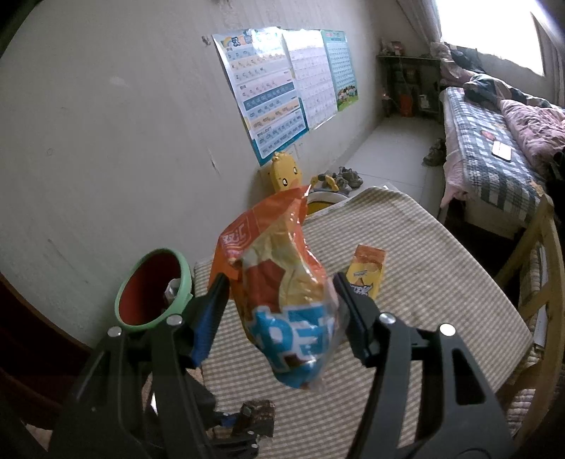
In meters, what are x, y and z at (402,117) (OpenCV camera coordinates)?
(1.329, -1.136, 1.906)

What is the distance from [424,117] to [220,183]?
233.9 centimetres

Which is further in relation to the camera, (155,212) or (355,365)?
(155,212)

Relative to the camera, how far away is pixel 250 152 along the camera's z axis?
835mm

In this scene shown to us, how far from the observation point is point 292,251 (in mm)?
104

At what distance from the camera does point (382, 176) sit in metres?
1.26

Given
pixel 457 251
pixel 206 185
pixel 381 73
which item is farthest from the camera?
pixel 381 73

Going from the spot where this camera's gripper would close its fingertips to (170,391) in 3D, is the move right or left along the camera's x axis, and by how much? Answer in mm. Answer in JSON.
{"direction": "left", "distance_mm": 33}

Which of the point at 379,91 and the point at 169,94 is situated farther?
the point at 379,91

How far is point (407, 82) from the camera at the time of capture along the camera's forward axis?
173.9 centimetres

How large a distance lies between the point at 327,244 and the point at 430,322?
25.4 centimetres

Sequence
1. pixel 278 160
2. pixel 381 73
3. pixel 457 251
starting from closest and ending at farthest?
1. pixel 457 251
2. pixel 278 160
3. pixel 381 73

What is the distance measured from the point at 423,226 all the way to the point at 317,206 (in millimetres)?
650

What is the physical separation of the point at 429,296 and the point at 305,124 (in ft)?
3.28

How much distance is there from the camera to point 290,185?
3.079 ft

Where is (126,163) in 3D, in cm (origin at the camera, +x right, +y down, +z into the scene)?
(-43.6, -16.6, 48.9)

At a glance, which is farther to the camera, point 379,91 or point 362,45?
point 379,91

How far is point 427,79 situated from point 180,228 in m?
2.66

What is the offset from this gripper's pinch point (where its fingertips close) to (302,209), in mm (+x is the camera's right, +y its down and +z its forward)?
(12, -44, 7)

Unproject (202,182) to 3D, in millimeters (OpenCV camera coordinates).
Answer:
(-269, -136, 711)

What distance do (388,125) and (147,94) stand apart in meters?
2.06

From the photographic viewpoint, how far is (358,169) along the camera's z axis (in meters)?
1.39

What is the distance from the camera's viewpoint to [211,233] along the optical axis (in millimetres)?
796

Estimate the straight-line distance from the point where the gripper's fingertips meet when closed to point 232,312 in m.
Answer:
0.29

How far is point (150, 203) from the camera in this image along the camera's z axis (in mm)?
582

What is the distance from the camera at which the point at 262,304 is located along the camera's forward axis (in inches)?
3.65

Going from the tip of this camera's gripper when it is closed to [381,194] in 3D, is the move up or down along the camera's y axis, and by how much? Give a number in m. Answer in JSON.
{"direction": "up", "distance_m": 0.103}
